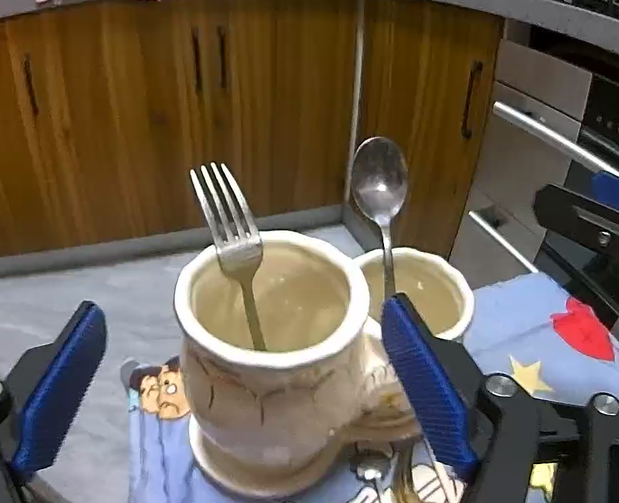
depth diff the spot at 591,287 - the smaller cream holder near 437,290 (metres)	0.290
the larger cream holder near 269,397 observed depth (metres)	0.164
the spot at 488,30 z-depth (metres)	0.600
the spot at 24,266 camera range (metres)	1.008
